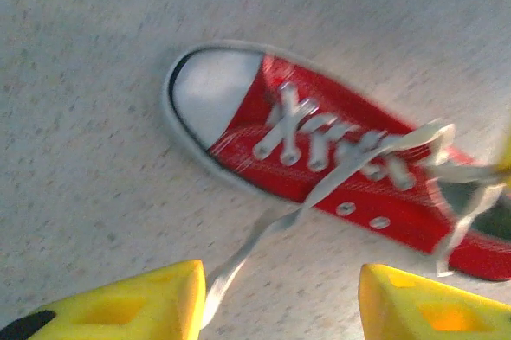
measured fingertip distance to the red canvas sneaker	4.5 inches
